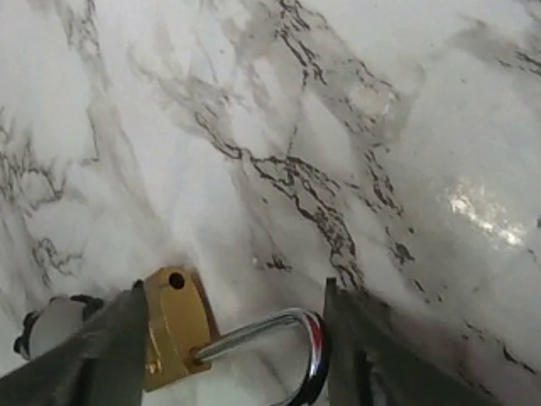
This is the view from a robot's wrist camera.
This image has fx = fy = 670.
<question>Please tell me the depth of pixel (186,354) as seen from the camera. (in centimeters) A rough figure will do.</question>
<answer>18 centimeters.</answer>
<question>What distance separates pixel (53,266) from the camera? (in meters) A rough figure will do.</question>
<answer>0.24 meters.</answer>
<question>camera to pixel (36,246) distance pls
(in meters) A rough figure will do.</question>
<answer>0.25 meters.</answer>
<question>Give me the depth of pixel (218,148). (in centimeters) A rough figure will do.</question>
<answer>18 centimeters.</answer>
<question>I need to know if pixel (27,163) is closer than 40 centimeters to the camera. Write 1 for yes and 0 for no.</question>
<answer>1</answer>
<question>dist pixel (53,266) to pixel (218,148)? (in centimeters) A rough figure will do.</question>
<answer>10 centimeters.</answer>
